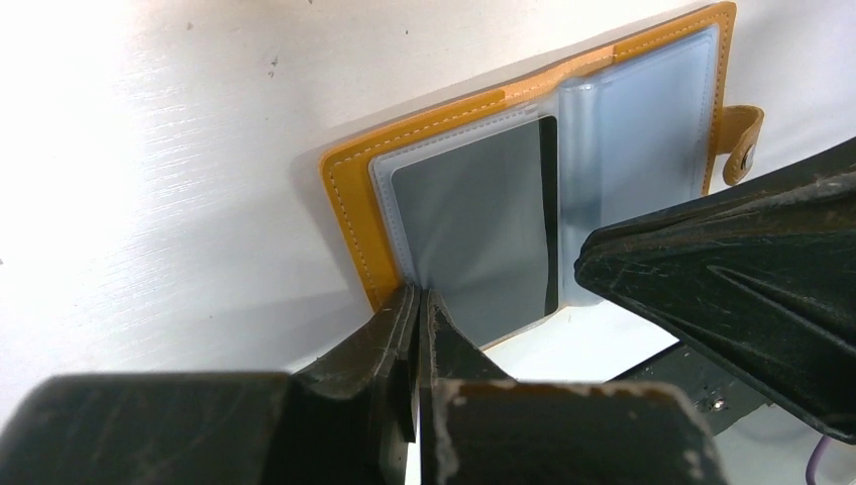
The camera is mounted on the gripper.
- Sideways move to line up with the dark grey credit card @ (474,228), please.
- 1.8 cm to the right
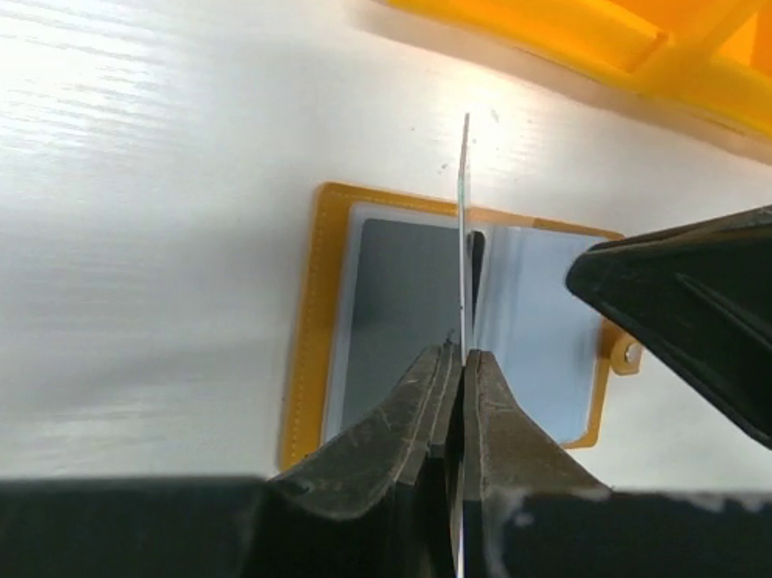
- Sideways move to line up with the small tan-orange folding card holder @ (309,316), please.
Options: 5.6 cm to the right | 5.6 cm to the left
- 5.6 cm to the left
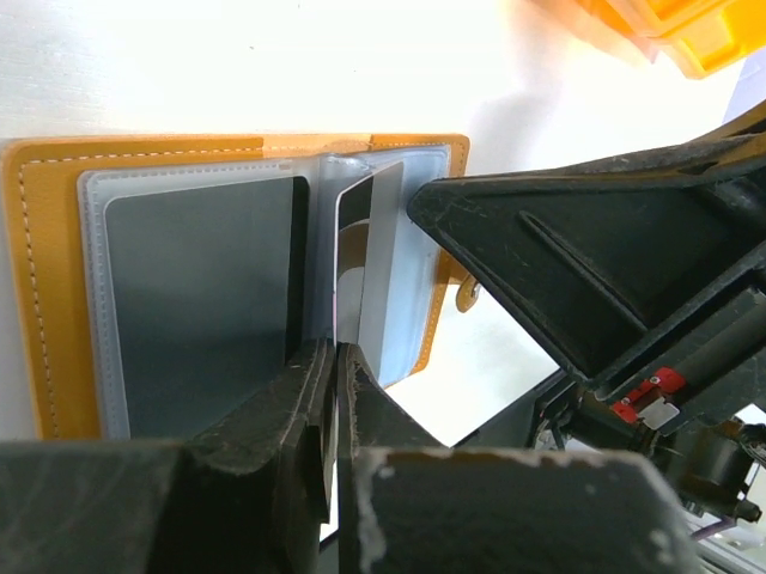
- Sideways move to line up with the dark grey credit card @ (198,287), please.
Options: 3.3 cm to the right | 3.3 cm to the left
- 3.3 cm to the left
